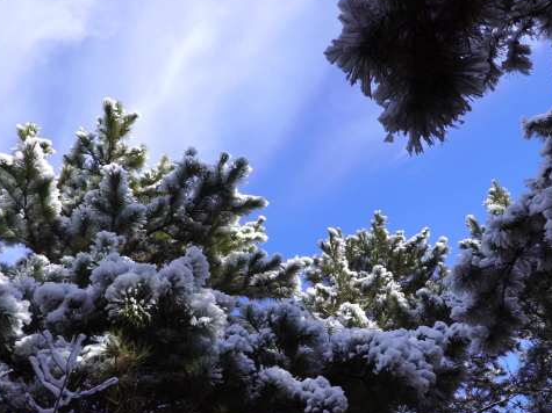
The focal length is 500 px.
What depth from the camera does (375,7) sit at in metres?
1.96

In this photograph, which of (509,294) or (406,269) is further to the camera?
(406,269)

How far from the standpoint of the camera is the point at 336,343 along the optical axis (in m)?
4.20

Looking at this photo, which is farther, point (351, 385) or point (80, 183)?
point (80, 183)

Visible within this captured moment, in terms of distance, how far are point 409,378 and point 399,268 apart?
1001cm

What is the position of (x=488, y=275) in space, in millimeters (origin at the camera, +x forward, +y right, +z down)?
(3609, 1567, 509)

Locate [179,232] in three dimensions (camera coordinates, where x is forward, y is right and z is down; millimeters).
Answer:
(7094, -1362, 371)

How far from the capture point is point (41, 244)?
6.39m

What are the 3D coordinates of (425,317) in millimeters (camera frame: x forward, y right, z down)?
(8543, 2605, 1926)

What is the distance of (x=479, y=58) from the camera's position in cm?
202

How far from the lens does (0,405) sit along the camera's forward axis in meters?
2.83

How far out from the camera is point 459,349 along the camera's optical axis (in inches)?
180

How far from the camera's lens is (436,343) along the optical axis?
457 centimetres

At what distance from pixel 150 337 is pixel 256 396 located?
896 mm

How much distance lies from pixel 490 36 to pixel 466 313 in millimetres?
1988

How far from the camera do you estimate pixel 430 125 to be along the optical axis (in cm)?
212

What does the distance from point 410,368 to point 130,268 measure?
7.09ft

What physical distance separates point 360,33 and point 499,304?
2571 millimetres

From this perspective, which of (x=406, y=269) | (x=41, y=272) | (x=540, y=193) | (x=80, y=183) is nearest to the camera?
(x=540, y=193)

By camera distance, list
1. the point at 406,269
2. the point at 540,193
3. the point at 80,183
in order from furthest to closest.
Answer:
the point at 406,269 > the point at 80,183 > the point at 540,193

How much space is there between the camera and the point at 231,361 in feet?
11.5

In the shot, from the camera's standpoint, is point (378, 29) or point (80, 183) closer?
point (378, 29)

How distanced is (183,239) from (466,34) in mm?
5711
